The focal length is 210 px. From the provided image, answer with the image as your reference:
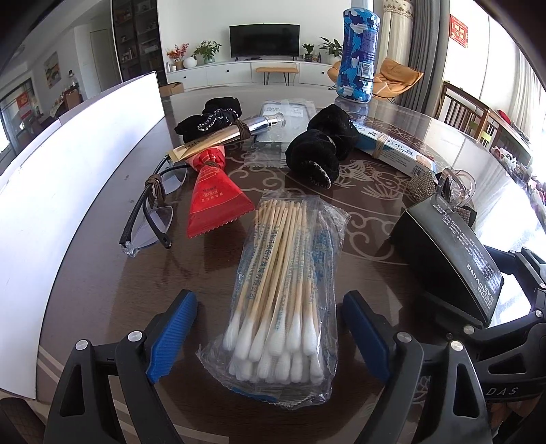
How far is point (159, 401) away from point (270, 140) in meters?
0.238

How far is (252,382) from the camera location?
7.2 cm

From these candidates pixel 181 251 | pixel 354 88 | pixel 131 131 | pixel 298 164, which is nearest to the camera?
pixel 181 251

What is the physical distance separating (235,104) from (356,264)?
24.3 centimetres

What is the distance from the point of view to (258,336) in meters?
0.079

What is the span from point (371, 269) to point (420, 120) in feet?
1.733

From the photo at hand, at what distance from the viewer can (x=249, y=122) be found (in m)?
0.209

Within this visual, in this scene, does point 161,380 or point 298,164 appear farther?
point 298,164

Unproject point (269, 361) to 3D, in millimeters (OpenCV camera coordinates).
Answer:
(1, 50, 74)

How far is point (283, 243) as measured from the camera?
4.16 inches

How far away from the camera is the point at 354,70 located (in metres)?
0.318

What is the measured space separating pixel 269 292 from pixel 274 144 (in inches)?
7.02

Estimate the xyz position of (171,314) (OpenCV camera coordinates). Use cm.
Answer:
(-4.5, 3.6, 8.5)

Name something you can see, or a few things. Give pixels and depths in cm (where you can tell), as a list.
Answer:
- red packet [215, 202]: 13.0 cm
- metallic tube [218, 138]: 19.5 cm
- white panel [68, 171]
- dark patterned table [362, 219]: 16.0 cm
- tall blue camouflage bottle [357, 51]
- long blue-white carton [392, 150]: 19.4 cm

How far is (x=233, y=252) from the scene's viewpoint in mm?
141

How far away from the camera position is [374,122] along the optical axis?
1.008 ft

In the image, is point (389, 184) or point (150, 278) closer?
point (150, 278)

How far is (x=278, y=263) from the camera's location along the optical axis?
99 mm
